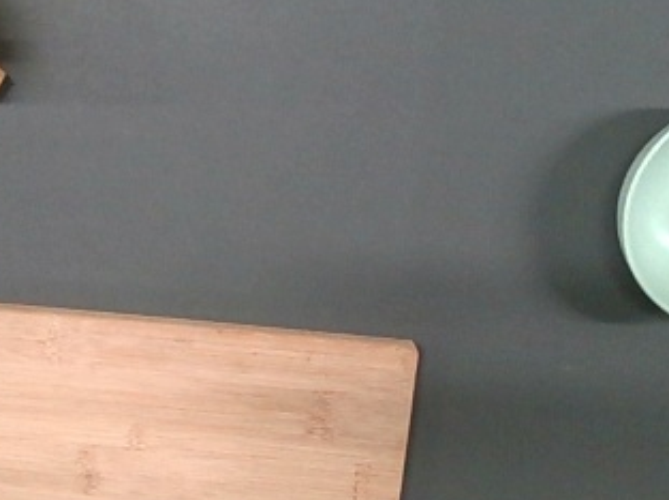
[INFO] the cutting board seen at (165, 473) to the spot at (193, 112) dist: 24 centimetres
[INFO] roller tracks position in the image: Not visible
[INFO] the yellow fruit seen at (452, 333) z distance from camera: No yellow fruit in this image
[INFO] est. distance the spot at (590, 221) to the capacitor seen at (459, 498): Capacitor not visible
